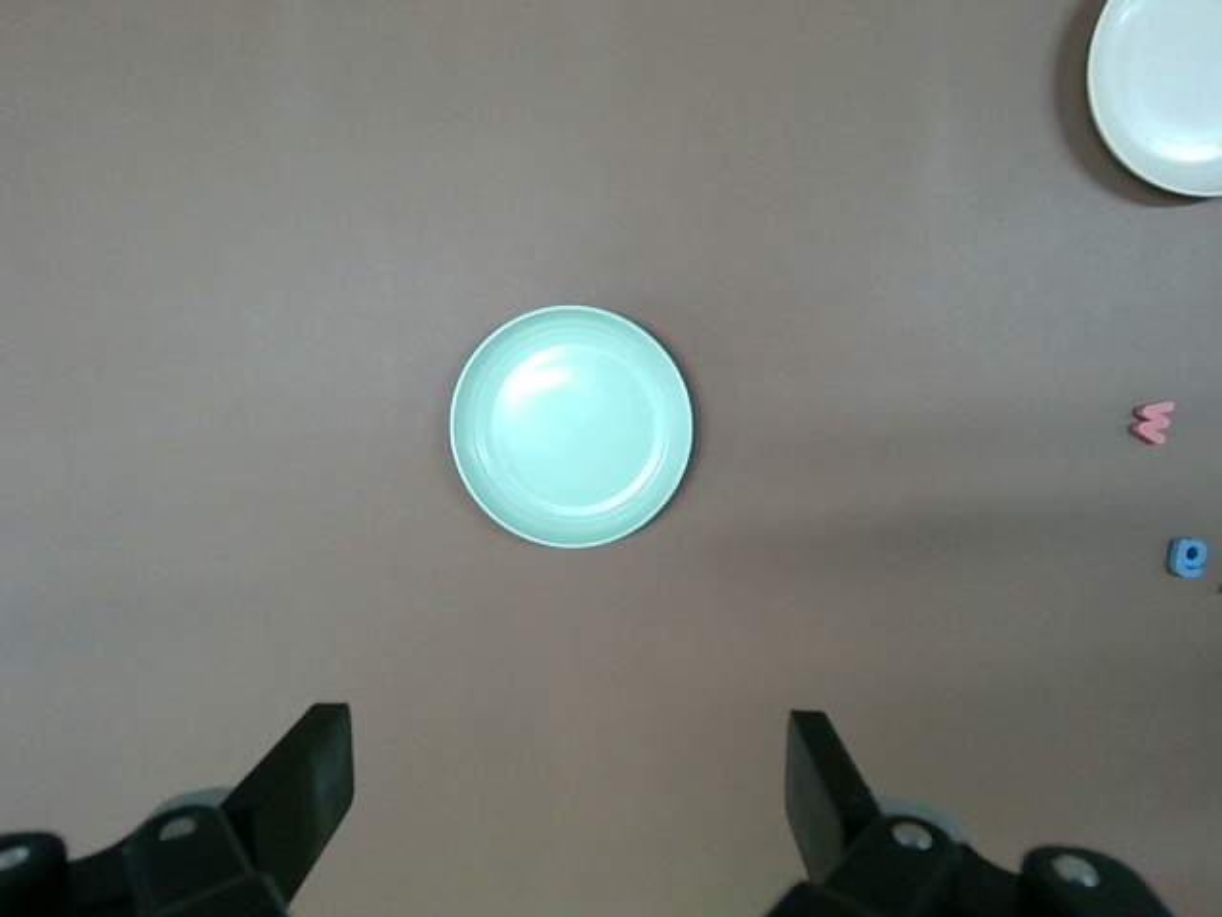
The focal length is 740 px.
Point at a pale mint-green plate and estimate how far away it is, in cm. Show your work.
Position in the image: (569, 411)
Opposite edges: (451, 426), (692, 426)
Span in pixels = 692 − 451 = 241 px
Physical span ≈ 19.9 cm
Depth = focal length × physical span ÷ span in pixels = 740 × 19.9 ÷ 241 = 61.1 cm
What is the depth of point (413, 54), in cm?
60.1
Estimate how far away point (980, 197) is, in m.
0.601
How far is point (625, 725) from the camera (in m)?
0.667
